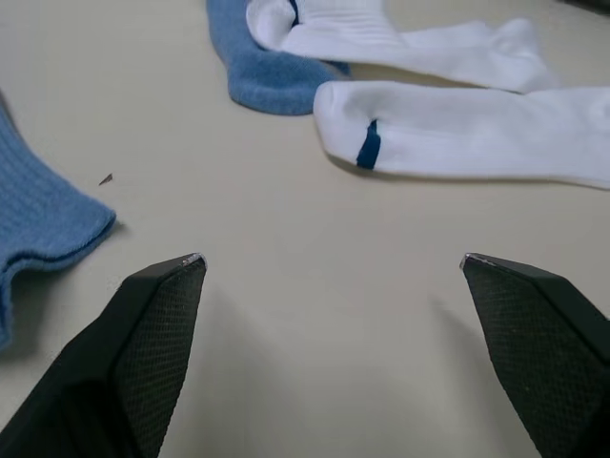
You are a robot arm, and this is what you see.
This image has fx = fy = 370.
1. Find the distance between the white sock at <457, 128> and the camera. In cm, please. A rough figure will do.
approx. 19 cm
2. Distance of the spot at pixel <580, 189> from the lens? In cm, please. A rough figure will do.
approx. 18 cm
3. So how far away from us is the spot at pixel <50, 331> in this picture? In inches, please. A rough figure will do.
approx. 4 in
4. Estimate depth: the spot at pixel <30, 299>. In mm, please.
approx. 111 mm
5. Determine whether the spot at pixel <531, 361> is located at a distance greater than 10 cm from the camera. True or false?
false
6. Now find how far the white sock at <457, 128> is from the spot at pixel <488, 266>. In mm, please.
approx. 116 mm
